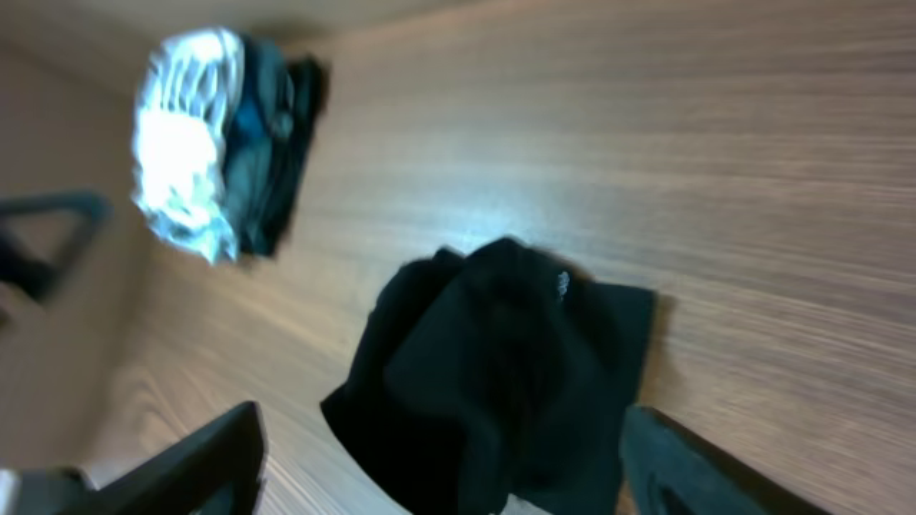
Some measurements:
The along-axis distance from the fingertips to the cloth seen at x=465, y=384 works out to 14.4 cm.
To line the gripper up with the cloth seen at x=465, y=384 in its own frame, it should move 0.6 cm to the right and 11.0 cm down.
